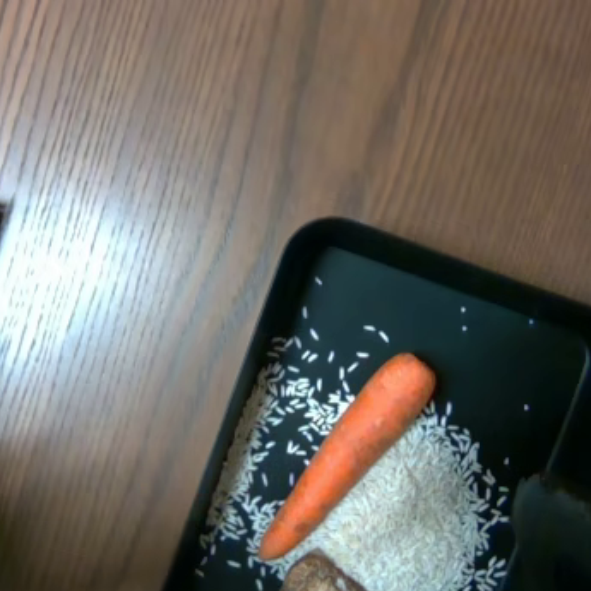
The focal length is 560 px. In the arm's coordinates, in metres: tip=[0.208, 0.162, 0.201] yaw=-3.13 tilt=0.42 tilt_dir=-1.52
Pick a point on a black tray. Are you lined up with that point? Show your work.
Black tray: at (545, 365)
Going straight down, the gripper lands at: (257, 360)
Error right in the image ~ 0.156 m
Error up in the image ~ -0.002 m
Image right, in the arm's axes = (cos(yaw), sin(yaw)) = (cos(-3.13), sin(-3.13)) = (-1.000, -0.012)
Image up, in the arm's axes = (-sin(yaw), cos(yaw)) = (0.012, -1.000)
Move = error right * image right + error up * image up = 0.156 * (-1.000, -0.012) + (-0.002) * (0.012, -1.000) = (-0.156, 0.000) m
Target = tip + move = (0.208, 0.162) + (-0.156, 0.000) = (0.052, 0.162) m
Length of the move = sqrt((-0.156)**2 + 0.000**2) = 0.156 m
Lined up (within 0.02 m)? 0.156 >= 0.02, so no
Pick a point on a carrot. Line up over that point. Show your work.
Carrot: at (381, 413)
Going straight down, the gripper lands at: (257, 360)
Error right in the image ~ 0.063 m
Error up in the image ~ -0.024 m
Image right, in the arm's axes = (cos(yaw), sin(yaw)) = (cos(-3.13), sin(-3.13)) = (-1.000, -0.012)
Image up, in the arm's axes = (-sin(yaw), cos(yaw)) = (0.012, -1.000)
Move = error right * image right + error up * image up = 0.063 * (-1.000, -0.012) + (-0.024) * (0.012, -1.000) = (-0.063, 0.023) m
Target = tip + move = (0.208, 0.162) + (-0.063, 0.023) = (0.145, 0.185) m
Length of the move = sqrt((-0.063)**2 + 0.023**2) = 0.067 m
Lined up already (within 0.02 m)? 0.067 >= 0.02, so no
